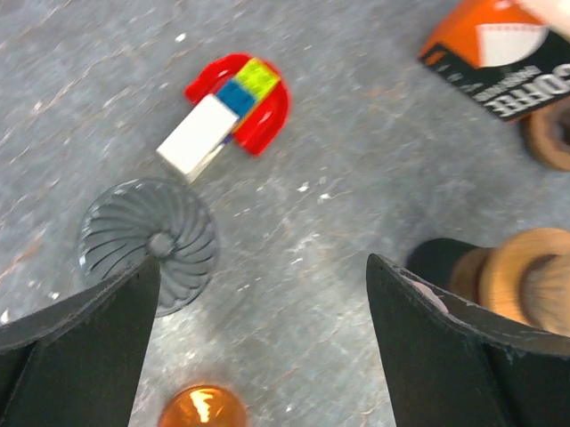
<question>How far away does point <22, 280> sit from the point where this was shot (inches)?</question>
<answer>around 13.8 inches</answer>
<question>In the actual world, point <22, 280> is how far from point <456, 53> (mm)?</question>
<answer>around 489 millimeters</answer>
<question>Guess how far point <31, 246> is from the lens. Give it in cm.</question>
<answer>around 35.5 centimeters</answer>
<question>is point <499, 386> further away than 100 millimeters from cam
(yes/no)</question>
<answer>no</answer>
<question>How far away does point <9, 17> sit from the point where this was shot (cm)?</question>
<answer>around 36.5 centimeters</answer>
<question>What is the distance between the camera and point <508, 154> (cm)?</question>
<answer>around 46.3 centimeters</answer>
